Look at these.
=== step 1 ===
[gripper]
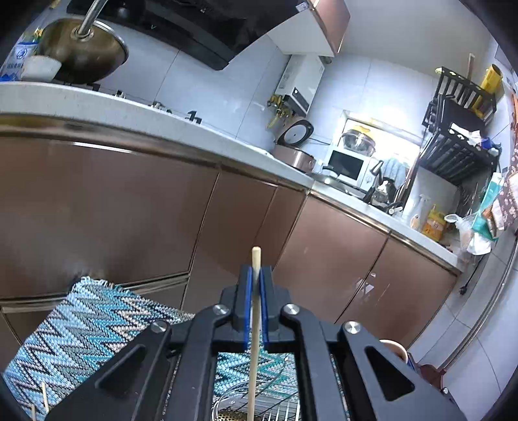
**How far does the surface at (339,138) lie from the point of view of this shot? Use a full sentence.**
Looking through the camera, the surface at (339,138) is about 1397 mm away.

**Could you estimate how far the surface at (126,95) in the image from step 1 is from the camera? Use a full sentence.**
Along the camera's viewing axis, the surface at (126,95) in the image from step 1 is 586 mm out.

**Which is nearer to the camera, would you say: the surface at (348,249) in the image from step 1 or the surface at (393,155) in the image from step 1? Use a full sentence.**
In the depth comparison of the surface at (348,249) in the image from step 1 and the surface at (393,155) in the image from step 1, the closer one is the surface at (348,249) in the image from step 1.

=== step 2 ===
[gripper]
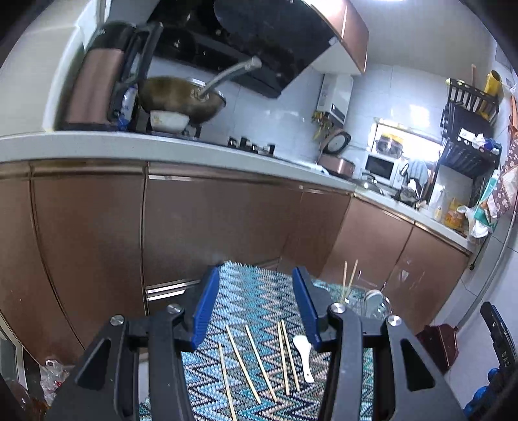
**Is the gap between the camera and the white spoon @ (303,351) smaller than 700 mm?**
yes

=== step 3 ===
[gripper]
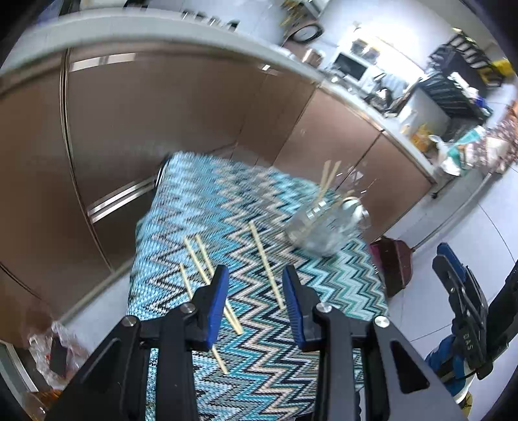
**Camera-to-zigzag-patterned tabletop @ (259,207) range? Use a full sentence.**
The zigzag-patterned tabletop @ (259,207) lies at roughly 477 mm from the camera.

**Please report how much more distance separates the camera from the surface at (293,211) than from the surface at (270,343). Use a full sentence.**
With the surface at (270,343) set to zero depth, the surface at (293,211) sits at 237 mm.

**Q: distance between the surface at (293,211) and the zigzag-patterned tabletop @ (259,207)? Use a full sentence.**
The distance of the surface at (293,211) from the zigzag-patterned tabletop @ (259,207) is about 99 mm.

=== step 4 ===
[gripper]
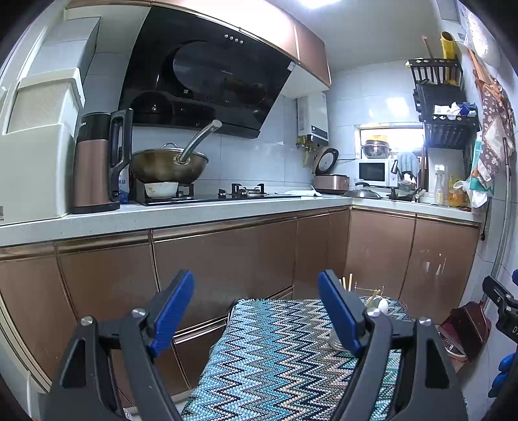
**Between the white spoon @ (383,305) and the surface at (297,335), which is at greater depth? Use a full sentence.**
Of the pair the white spoon @ (383,305) and the surface at (297,335), the one farther out is the surface at (297,335).

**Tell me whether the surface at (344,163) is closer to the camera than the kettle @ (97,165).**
no

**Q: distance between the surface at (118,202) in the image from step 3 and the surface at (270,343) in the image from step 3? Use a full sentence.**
distance from the surface at (118,202) in the image from step 3 to the surface at (270,343) in the image from step 3 is roughly 449 mm

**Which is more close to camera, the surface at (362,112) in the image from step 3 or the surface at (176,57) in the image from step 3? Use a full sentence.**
In the comparison between the surface at (362,112) in the image from step 3 and the surface at (176,57) in the image from step 3, the closer to the camera is the surface at (176,57) in the image from step 3.

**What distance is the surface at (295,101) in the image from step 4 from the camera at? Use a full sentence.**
From where the picture was taken, the surface at (295,101) in the image from step 4 is about 1575 mm away.

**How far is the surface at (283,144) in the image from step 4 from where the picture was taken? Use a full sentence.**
The z-distance from the camera to the surface at (283,144) in the image from step 4 is 1544 mm.

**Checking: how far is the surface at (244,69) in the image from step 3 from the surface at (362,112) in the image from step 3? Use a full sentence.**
From the surface at (244,69) in the image from step 3 to the surface at (362,112) in the image from step 3 it is 798 mm.

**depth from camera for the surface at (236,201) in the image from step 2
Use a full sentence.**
The surface at (236,201) in the image from step 2 appears at a camera distance of 555 mm.

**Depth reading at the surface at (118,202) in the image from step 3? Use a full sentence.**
As far as I can tell, the surface at (118,202) in the image from step 3 is 395 mm from the camera.

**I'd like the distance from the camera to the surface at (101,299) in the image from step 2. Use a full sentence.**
From where the picture was taken, the surface at (101,299) in the image from step 2 is about 364 mm away.

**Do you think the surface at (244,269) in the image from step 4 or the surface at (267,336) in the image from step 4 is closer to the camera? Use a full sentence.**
In the depth comparison of the surface at (244,269) in the image from step 4 and the surface at (267,336) in the image from step 4, the closer one is the surface at (267,336) in the image from step 4.

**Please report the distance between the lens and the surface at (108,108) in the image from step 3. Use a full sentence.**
Measured from the camera, the surface at (108,108) in the image from step 3 is 226 mm away.

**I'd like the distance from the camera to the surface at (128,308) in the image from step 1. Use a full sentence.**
The distance between the camera and the surface at (128,308) in the image from step 1 comes out to 284 mm.

